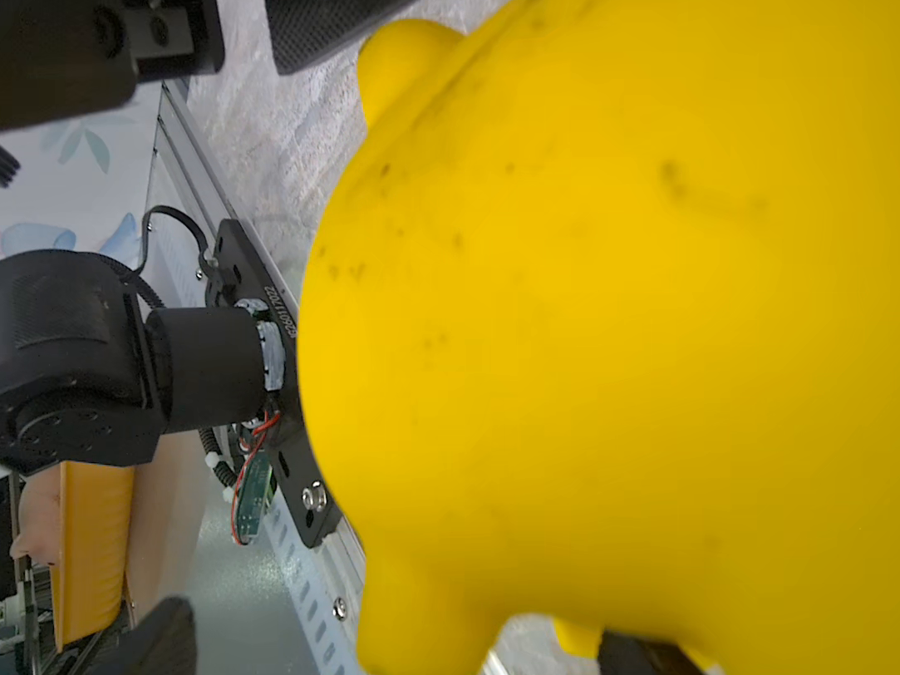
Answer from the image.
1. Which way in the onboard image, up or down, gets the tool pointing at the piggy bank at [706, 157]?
up
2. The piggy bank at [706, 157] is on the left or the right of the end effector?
right
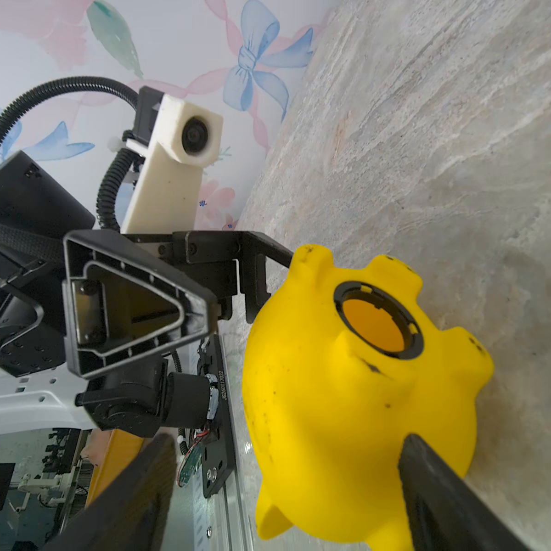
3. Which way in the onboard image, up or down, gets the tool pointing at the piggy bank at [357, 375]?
up
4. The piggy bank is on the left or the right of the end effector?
right
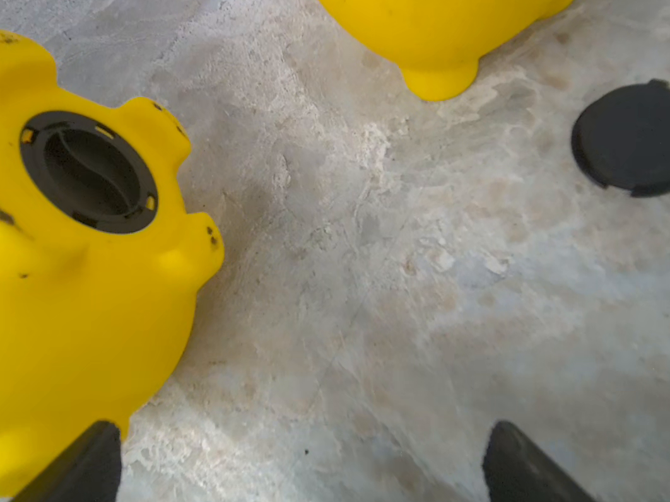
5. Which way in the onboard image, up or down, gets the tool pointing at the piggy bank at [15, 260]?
up
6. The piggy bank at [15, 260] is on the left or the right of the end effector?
left
